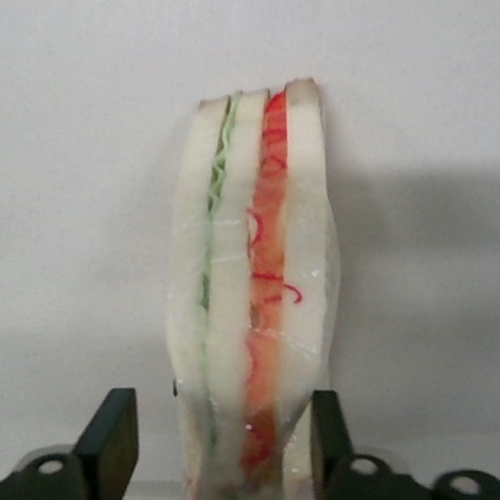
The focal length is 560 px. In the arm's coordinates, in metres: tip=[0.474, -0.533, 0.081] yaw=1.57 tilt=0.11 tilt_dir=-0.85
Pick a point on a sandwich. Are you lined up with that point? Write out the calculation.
Sandwich: pixel (247, 342)
Where the gripper would land: (226, 415)
Offset right in the picture ≈ 0.007 m
Offset up in the picture ≈ 0.024 m
Picture right, in the arm's axes = (cos(yaw), sin(yaw)) = (cos(1.57), sin(1.57)) = (0.001, 1.000)
Picture up, in the arm's axes = (-sin(yaw), cos(yaw)) = (-1.000, 0.001)
Move = offset right × picture right + offset up × picture up = 0.007 × (0.001, 1.000) + 0.024 × (-1.000, 0.001) = (-0.024, 0.007) m
New position = tip + move = (0.474, -0.533) + (-0.024, 0.007) = (0.450, -0.526) m
Distance to move = √((-0.024)² + 0.007²) = 0.025 m
Lined up (within 0.02 m)? 0.025 ≥ 0.02, so no
